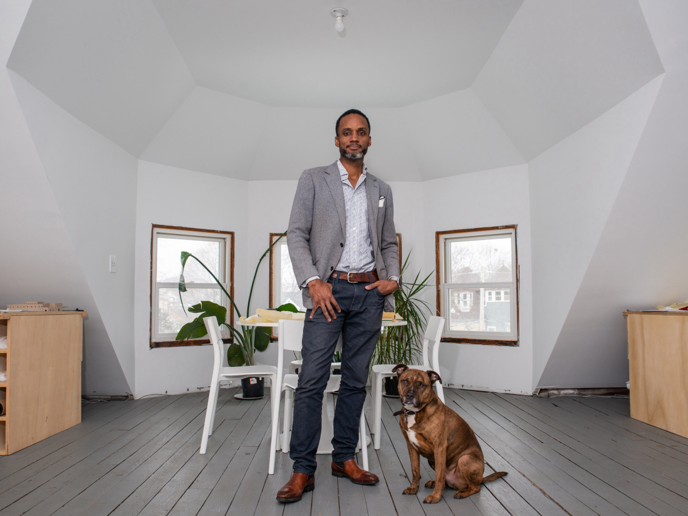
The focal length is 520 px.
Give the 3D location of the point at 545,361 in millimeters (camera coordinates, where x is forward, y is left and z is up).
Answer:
(4357, -1692, -869)

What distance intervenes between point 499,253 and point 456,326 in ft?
2.71

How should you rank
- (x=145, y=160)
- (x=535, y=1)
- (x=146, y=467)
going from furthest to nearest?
(x=145, y=160) → (x=535, y=1) → (x=146, y=467)

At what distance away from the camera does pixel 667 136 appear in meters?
3.01

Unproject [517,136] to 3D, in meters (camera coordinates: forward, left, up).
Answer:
(4.42, -1.48, 1.03)

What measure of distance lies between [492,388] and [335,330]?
3.03 meters

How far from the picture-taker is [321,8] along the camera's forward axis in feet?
10.7

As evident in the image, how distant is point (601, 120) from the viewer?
341 centimetres

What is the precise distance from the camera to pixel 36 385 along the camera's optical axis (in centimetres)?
308

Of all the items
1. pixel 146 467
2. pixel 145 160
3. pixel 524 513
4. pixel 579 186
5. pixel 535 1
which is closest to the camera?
pixel 524 513

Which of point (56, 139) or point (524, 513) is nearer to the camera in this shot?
point (524, 513)

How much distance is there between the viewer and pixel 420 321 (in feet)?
15.6

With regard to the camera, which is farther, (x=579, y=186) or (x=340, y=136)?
(x=579, y=186)

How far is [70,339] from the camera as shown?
345 cm

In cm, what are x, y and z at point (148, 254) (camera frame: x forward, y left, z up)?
(453, 172, 3)

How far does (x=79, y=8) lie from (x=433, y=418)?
2.77 metres

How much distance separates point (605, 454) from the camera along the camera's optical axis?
112 inches

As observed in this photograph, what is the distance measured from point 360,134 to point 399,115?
274cm

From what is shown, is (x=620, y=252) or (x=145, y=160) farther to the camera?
(x=145, y=160)

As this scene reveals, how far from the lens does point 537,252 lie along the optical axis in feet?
14.7

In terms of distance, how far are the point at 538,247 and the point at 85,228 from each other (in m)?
3.59

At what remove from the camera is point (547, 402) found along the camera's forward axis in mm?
4311

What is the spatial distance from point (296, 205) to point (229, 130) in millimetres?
2793
